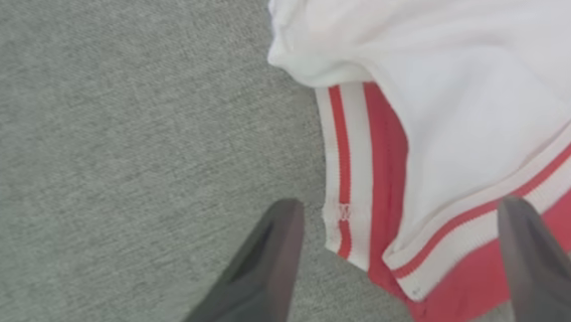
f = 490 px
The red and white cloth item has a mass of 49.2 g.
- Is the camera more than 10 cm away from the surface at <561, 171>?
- Yes.
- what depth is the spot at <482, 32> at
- 15.2 cm.
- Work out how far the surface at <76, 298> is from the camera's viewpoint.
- 17.5 cm.
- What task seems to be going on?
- A gripper seems to be handling or folding a piece of cloth.
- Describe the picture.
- A red and white cloth item with striped bands lies on a grey textured surface, with two dark, blurry gripper fingers at the bottom edge.
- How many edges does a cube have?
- A cube has 12 edges.
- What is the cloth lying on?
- A grey textured surface
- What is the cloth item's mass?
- The cloth item's mass is 49.2 g.
